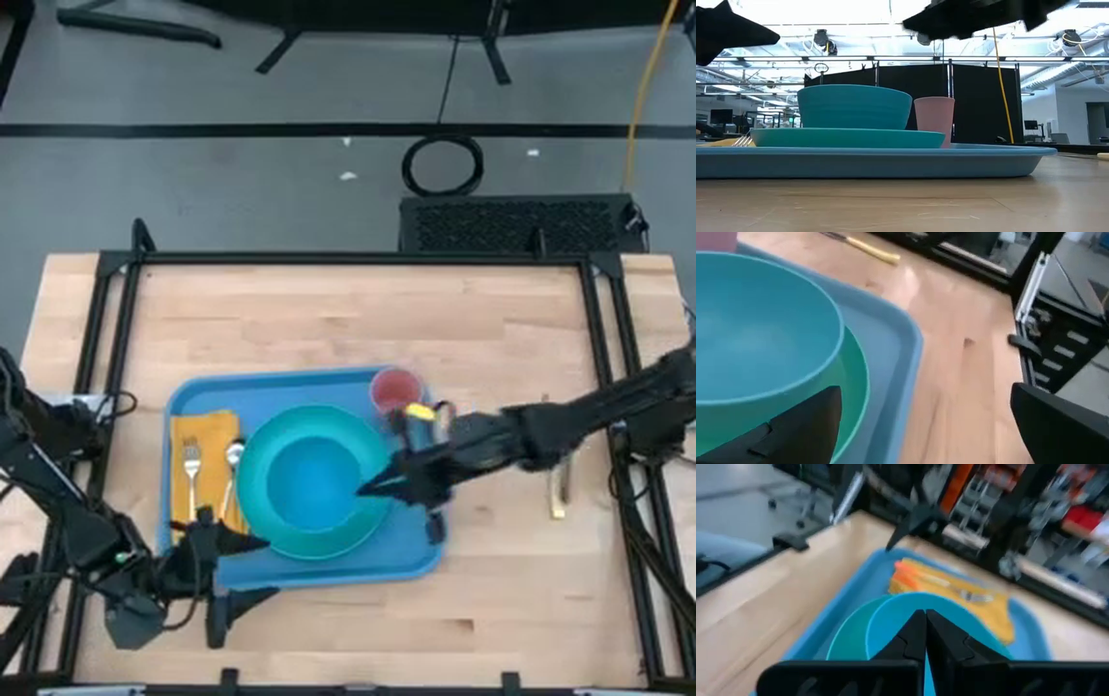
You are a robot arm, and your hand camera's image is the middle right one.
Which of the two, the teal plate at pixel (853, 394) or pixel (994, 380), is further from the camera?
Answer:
pixel (994, 380)
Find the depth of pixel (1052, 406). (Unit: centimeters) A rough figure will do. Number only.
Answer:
8
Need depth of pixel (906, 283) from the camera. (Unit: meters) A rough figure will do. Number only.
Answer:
0.49
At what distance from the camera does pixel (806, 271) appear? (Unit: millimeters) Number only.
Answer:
363
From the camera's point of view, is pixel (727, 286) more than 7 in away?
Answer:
yes
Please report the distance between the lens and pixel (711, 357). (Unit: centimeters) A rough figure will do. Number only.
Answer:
21
